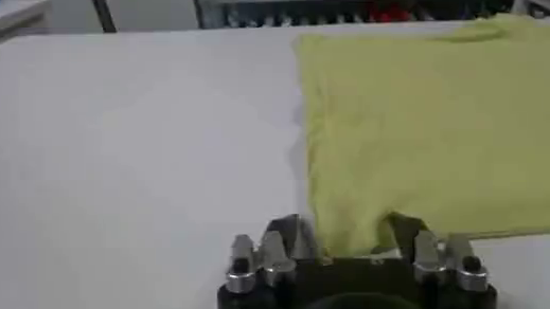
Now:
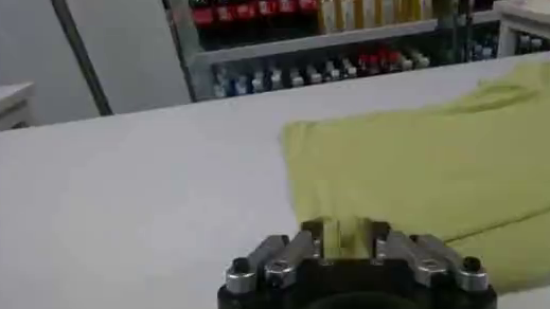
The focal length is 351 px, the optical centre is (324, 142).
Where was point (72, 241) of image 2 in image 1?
[97, 123]
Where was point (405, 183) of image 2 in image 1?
[394, 107]
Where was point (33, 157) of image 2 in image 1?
[55, 59]
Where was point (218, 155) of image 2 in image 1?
[228, 72]
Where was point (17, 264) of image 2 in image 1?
[51, 134]
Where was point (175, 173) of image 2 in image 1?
[188, 82]
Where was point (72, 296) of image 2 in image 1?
[100, 160]
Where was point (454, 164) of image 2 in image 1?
[440, 97]
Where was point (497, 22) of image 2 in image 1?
out of view
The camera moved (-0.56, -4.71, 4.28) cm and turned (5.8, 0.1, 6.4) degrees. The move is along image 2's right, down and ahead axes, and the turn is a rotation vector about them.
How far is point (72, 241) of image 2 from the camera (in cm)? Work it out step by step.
Same point in image 1: (97, 123)
Lens distortion: small
Corrected for the turn = (97, 123) rotated by (-5.8, -0.1, -6.4) degrees = (97, 184)
Shift in y = 184 − 241 = -57 px
Pixels from centre = 184 − 142 = 42 px
Depth = (focal length × move down − pixels from centre × move ahead) / shift = (351 × (-4.71) − 42 × 4.28) / (-57) = (-1653.21 − 179.76) / (-57) = -1832.97 / (-57) = 32.2 cm
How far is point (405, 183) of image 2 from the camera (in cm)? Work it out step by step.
Same point in image 1: (394, 107)
Lens distortion: small
Corrected for the turn = (394, 107) rotated by (-5.8, -0.1, -6.4) degrees = (391, 135)
Shift in y = 135 − 183 = -48 px
Pixels from centre = 135 − 142 = -7 px
Depth = (focal length × move down − pixels from centre × move ahead) / shift = (351 × (-4.71) − (-7) × 4.28) / (-48) = (-1653.21 − (-29.96)) / (-48) = -1623.25 / (-48) = 33.8 cm
